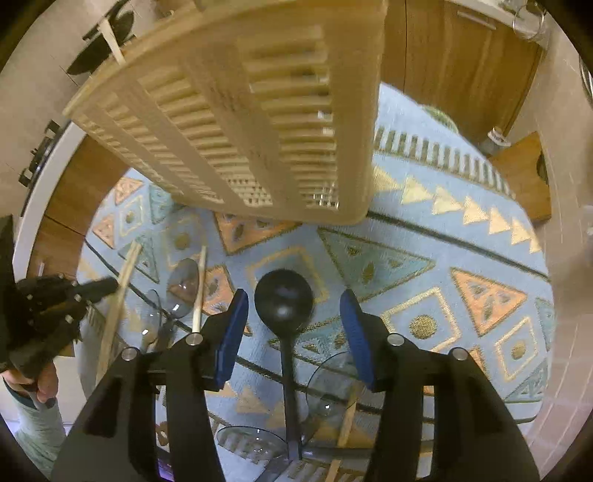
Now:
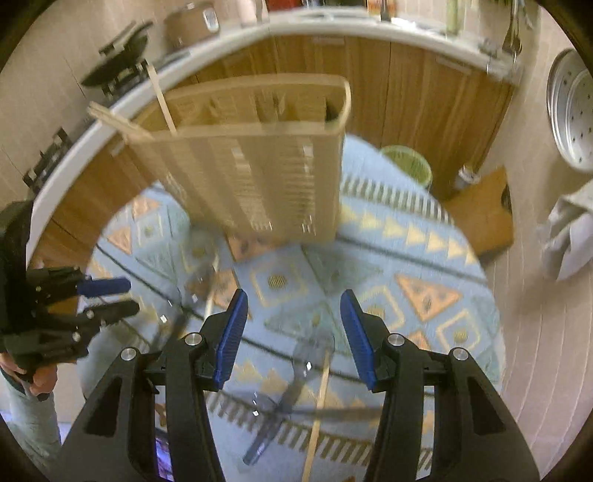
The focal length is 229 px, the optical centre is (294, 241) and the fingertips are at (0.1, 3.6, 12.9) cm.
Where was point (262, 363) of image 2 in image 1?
[268, 392]
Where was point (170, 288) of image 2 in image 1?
[152, 289]
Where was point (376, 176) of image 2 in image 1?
[416, 129]
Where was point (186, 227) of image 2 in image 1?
[168, 209]
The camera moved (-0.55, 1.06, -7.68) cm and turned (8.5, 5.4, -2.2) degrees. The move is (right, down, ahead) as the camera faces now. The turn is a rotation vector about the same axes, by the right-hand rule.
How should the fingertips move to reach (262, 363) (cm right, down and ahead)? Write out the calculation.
Match in image 1: (268, 392)
Lens distortion: too large to triangulate
Estimated depth ≈ 19.4 cm
Right of the camera ≈ -3.0 cm
Down from the camera ≈ 11.5 cm
Offset = (right, down, depth) - fingertips = (-3.0, 11.5, 19.4) - (0.1, 3.6, 12.9) = (-3.1, 7.9, 6.5) cm
Between the fingers? no
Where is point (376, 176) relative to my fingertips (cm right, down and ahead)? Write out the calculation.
Match in image 1: (416, 129)
Lens distortion: too large to triangulate
Estimated depth ≈ 27.5 cm
Right of the camera ≈ 10.6 cm
Down from the camera ≈ -8.4 cm
Offset = (right, down, depth) - fingertips = (10.6, -8.4, 27.5) - (0.1, 3.6, 12.9) = (10.5, -12.0, 14.6) cm
Between the fingers? no
